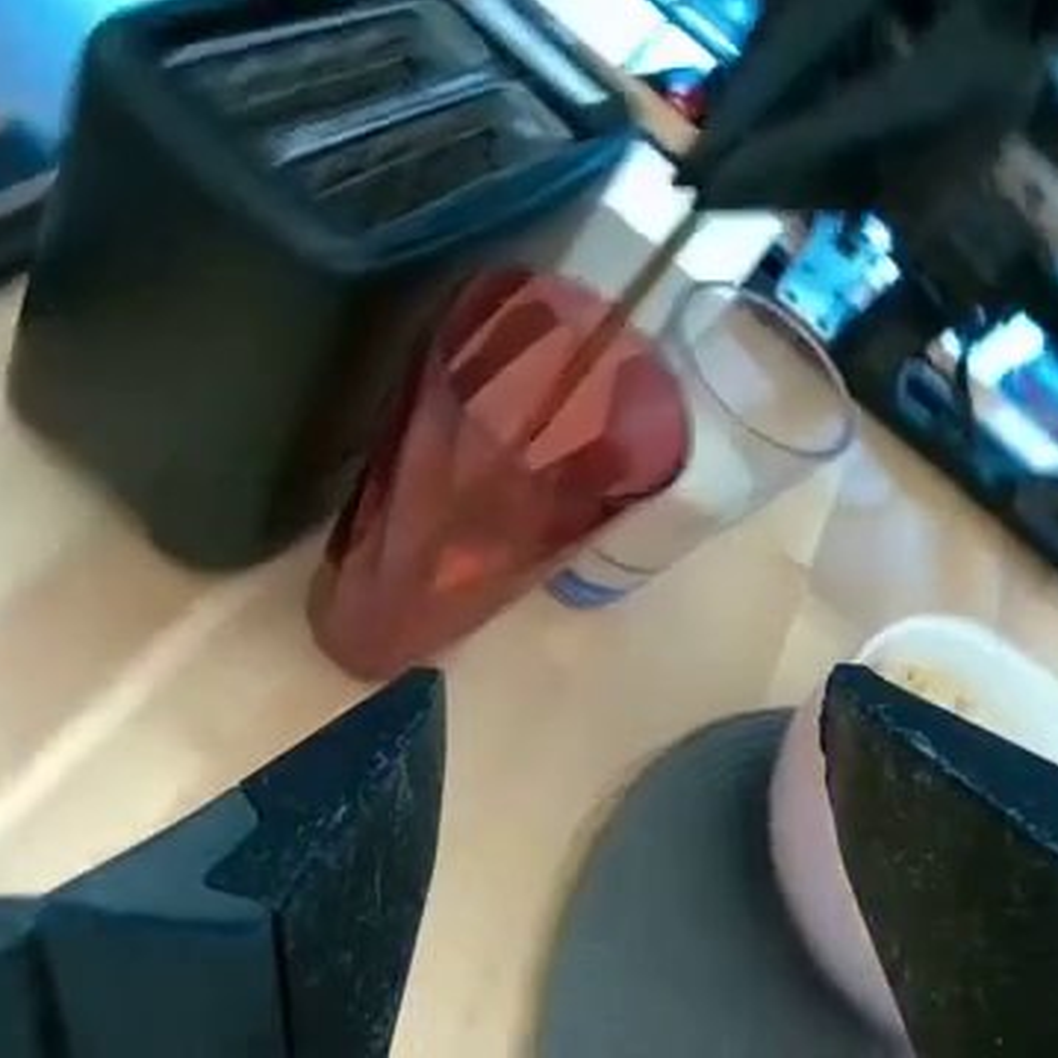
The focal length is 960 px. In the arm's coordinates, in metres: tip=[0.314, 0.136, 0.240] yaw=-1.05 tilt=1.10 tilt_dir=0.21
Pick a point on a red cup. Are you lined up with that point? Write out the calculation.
Red cup: pixel (502, 470)
Spot straight below the gripper: (143, 1052)
Gap right in the picture: about 0.037 m
Gap up in the picture: about 0.133 m
Picture right, in the arm's axes = (cos(yaw), sin(yaw)) = (cos(-1.05), sin(-1.05)) = (0.498, -0.867)
Picture up, in the arm's axes = (-sin(yaw), cos(yaw)) = (0.867, 0.498)
Move = gap right * picture right + gap up * picture up = 0.037 * (0.498, -0.867) + 0.133 * (0.867, 0.498) = (0.134, 0.034) m
New position = tip + move = (0.314, 0.136) + (0.134, 0.034) = (0.448, 0.170) m
Length of the move = sqrt(0.134^2 + 0.034^2) = 0.138 m
Lined up (within 0.02 m)? 0.138 >= 0.02, so no
